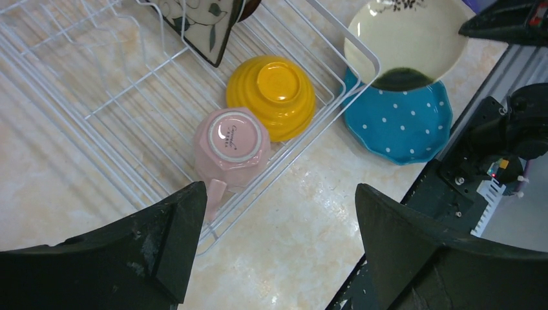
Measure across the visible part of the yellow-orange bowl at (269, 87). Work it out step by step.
Physical size ≈ 12.1 cm
Edge pixels: (238, 66), (310, 123)
Size in the image = √((310 - 238)² + (123 - 66)²) = 92 px
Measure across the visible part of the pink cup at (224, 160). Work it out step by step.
Physical size ≈ 6.9 cm
Edge pixels: (196, 132), (247, 184)
Size in the image = √((247 - 196)² + (184 - 132)²) = 73 px
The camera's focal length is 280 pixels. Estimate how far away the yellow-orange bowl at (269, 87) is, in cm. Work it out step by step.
Distance = focal length × physical size / size in the image = 280 × 12.1 / 92 = 36.8 cm
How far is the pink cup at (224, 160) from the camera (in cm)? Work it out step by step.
Distance = focal length × physical size / size in the image = 280 × 6.9 / 73 = 26.5 cm
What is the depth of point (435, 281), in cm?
7.2
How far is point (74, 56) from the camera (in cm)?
37.0
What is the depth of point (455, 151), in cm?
45.8
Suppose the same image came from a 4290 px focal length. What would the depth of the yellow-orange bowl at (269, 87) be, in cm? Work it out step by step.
Distance = focal length × physical size / size in the image = 4290 × 12.1 / 92 = 564.2 cm
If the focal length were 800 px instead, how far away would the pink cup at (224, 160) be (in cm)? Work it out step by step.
Distance = focal length × physical size / size in the image = 800 × 6.9 / 73 = 75.6 cm
